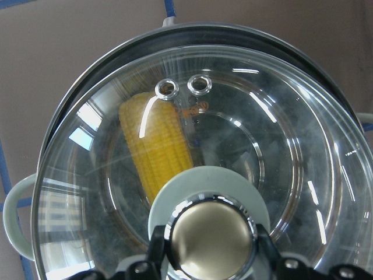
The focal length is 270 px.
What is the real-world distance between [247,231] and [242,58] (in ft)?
0.365

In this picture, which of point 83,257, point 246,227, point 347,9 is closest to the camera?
point 246,227

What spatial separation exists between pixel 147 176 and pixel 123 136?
0.117ft

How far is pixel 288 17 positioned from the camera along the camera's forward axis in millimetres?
314

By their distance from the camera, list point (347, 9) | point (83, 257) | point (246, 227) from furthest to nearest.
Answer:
point (347, 9) → point (83, 257) → point (246, 227)

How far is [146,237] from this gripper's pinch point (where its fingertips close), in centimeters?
6.9

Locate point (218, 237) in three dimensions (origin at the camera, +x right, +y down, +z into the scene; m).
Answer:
(0.014, 0.048, 0.131)

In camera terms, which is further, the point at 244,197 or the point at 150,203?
the point at 150,203

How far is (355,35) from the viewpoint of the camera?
31.3cm

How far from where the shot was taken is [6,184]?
0.327 meters

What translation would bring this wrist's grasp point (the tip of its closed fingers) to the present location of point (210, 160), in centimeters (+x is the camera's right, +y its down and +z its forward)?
(0.5, -4.3, 4.7)

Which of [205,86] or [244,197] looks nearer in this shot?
[244,197]

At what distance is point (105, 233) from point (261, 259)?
4.84 inches

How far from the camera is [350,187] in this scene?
0.603 feet

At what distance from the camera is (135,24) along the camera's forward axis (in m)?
0.317

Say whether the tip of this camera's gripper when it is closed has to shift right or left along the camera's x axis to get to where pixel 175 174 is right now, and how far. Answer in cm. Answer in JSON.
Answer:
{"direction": "left", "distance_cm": 2.2}

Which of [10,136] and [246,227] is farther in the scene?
[10,136]

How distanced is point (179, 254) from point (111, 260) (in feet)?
0.316

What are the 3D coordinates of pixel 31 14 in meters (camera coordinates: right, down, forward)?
(-0.189, -0.147, 0.318)

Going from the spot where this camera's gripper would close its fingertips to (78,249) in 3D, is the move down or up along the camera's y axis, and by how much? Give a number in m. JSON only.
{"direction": "down", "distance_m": 0.020}

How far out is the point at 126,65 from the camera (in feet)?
0.595

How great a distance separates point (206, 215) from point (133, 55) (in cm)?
11.8

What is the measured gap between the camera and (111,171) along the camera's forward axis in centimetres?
20.5

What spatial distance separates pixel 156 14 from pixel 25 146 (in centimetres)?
22.3

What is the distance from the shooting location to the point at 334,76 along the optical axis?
316mm

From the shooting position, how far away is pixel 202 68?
0.622ft

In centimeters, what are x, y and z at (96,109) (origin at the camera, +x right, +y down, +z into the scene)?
(-6.6, -2.0, 18.8)
